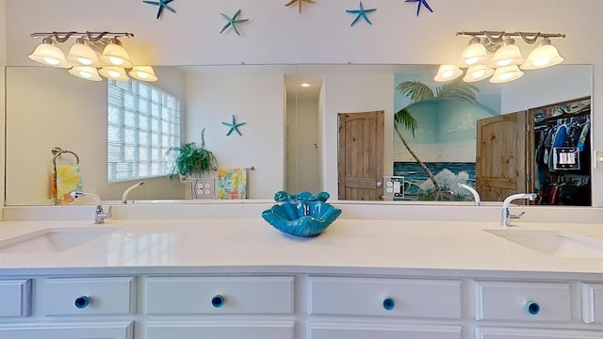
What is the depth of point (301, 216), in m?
1.32
